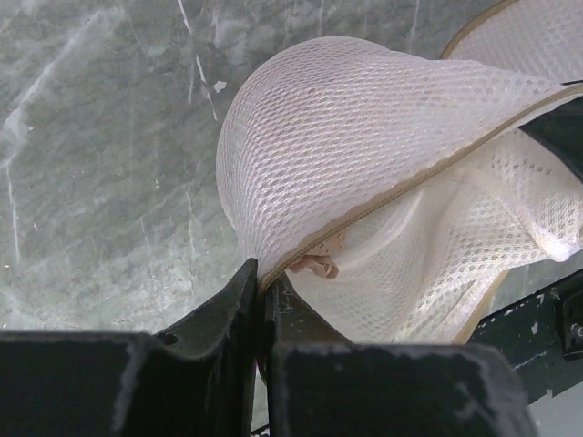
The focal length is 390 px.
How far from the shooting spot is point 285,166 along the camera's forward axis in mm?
154

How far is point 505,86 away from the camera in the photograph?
6.13 inches

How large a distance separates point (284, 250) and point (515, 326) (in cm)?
34.4

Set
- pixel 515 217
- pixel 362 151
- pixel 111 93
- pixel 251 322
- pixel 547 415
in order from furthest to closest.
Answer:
pixel 547 415 > pixel 111 93 > pixel 515 217 > pixel 362 151 > pixel 251 322

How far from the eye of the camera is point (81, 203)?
238 millimetres

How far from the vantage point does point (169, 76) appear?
243 mm

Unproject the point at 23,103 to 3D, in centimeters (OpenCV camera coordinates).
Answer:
(-15.4, -6.6, 21.8)

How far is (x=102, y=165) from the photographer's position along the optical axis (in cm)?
23.8

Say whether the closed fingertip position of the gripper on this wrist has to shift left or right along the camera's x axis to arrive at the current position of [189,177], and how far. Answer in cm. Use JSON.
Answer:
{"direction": "left", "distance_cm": 5.6}

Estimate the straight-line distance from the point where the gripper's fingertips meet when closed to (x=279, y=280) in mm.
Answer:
33

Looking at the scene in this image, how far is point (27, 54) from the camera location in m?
0.21

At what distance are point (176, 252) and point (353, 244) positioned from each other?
0.12m

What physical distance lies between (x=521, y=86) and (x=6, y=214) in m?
0.27

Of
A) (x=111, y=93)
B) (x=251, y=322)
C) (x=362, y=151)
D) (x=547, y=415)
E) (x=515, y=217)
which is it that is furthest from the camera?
(x=547, y=415)

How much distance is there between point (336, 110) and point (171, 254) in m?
0.16

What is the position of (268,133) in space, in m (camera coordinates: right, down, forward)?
(-0.010, -0.036, 0.166)

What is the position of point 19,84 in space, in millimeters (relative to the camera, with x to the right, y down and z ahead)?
(-154, -76, 216)

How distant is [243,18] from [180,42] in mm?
44

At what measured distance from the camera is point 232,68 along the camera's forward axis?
255 mm

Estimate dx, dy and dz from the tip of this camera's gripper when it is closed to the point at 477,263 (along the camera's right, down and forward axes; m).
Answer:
(0.104, 0.004, 0.050)

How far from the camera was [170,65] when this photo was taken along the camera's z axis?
24.2 centimetres

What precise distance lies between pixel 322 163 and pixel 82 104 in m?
0.16

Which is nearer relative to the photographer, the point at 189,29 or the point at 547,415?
the point at 189,29

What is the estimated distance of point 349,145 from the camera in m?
0.15

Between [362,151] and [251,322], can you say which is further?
[362,151]

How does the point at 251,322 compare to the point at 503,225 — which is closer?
the point at 251,322

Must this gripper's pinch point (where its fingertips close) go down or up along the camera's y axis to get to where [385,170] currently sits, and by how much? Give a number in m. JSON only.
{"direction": "up", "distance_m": 0.036}
